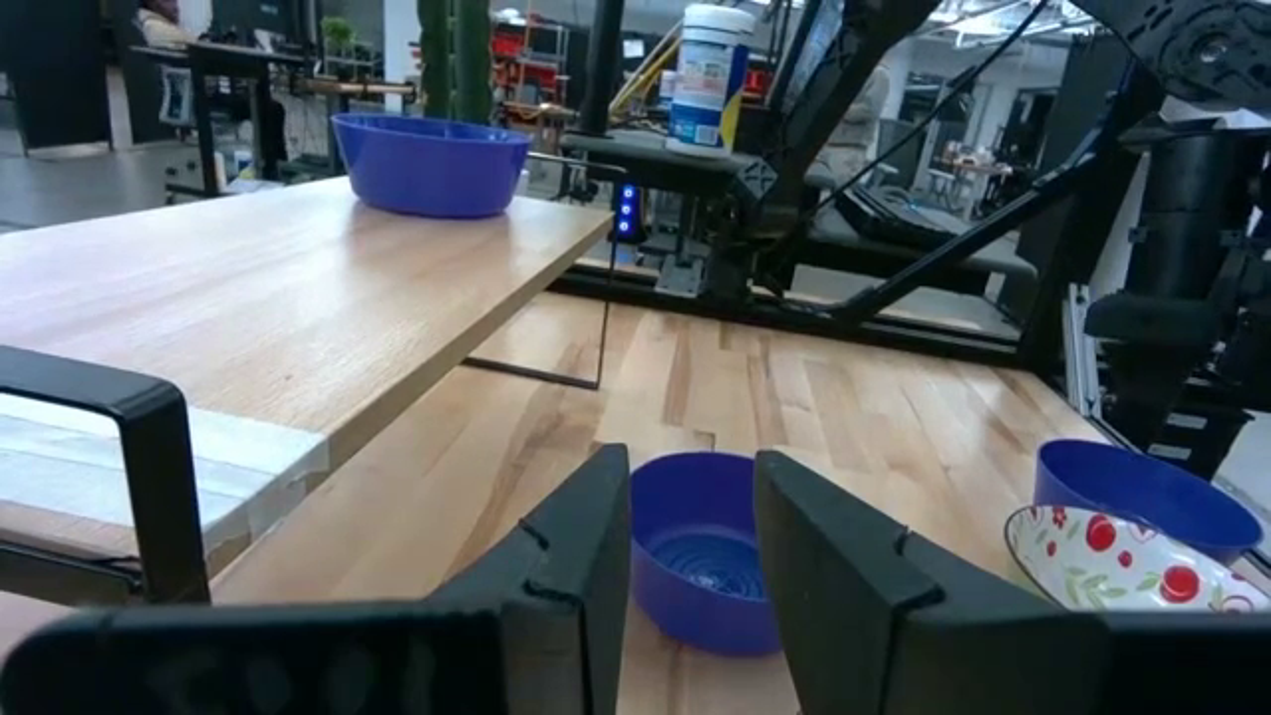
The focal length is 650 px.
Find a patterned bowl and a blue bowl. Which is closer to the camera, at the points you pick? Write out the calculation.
Patterned bowl: pixel (1101, 563), depth ~ 32.9 cm
Blue bowl: pixel (433, 167), depth ~ 38.6 cm
Depths: 32.9 < 38.6
Closer to the camera: patterned bowl
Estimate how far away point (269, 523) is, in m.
0.144
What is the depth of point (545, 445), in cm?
44.5
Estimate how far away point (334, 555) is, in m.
0.320
